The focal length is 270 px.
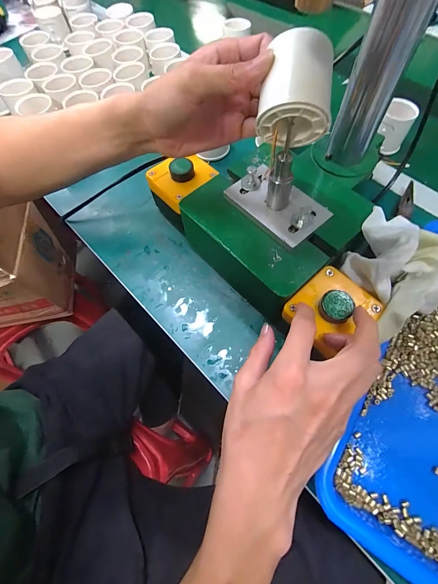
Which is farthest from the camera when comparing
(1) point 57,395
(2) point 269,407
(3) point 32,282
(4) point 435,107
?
(4) point 435,107

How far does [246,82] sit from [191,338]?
23.0 centimetres

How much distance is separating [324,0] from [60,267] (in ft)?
2.015

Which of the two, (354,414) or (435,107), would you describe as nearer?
(354,414)

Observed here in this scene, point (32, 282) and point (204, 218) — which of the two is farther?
point (32, 282)

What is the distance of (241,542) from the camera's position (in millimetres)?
160

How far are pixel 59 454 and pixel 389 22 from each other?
55.2 centimetres

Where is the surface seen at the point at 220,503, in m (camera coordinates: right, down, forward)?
(0.001, 0.134, 0.170)

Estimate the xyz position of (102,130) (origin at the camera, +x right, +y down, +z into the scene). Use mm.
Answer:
(-108, -150, 256)

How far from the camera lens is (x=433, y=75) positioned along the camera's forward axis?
1.962 feet

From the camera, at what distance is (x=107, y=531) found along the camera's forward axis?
0.306m

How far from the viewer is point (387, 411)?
24.6 centimetres

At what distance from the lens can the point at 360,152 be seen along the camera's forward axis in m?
0.298

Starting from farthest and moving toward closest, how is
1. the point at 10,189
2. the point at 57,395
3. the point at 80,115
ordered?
the point at 57,395 → the point at 10,189 → the point at 80,115

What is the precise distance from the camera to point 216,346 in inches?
11.39

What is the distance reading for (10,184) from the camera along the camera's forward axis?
0.942 ft

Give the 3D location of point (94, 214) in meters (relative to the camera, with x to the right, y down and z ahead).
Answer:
(-0.172, -0.108, 0.383)

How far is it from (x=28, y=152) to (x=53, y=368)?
360 millimetres

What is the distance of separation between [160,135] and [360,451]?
0.334 metres

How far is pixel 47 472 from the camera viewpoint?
32.8 cm

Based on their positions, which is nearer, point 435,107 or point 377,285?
point 377,285

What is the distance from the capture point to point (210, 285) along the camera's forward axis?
0.323 metres

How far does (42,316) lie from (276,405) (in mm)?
584
